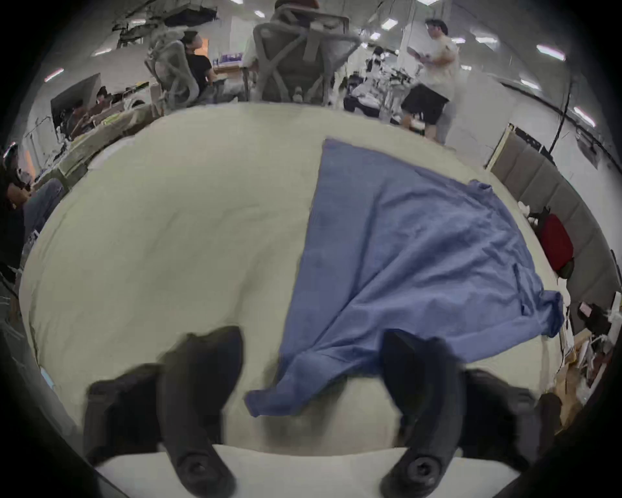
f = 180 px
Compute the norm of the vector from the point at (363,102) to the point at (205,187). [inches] 142.8 in
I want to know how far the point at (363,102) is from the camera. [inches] 101.3 in
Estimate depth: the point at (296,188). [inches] 11.1 in
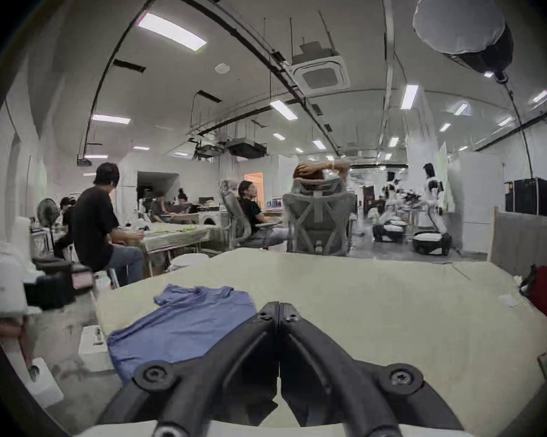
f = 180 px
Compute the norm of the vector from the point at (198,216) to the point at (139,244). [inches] 67.3 in
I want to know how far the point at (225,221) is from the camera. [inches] 108.6 in
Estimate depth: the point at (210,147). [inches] 272.4 in
